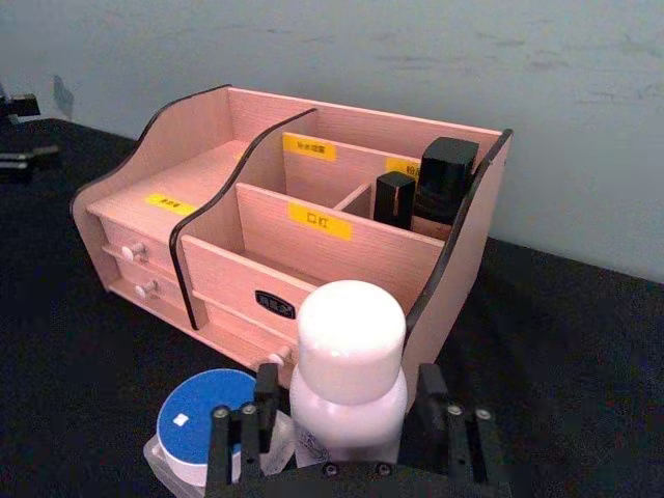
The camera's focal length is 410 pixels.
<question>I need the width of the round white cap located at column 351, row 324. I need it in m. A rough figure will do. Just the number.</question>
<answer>0.03</answer>
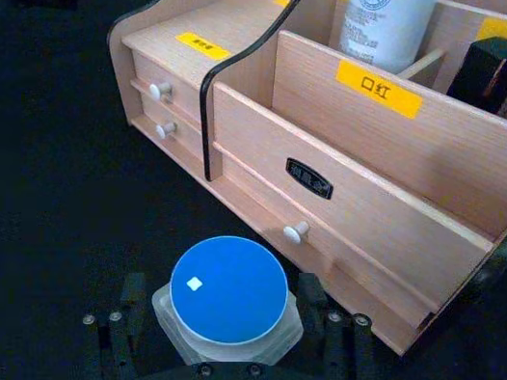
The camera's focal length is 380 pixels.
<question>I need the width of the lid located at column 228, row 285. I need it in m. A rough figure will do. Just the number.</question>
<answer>0.05</answer>
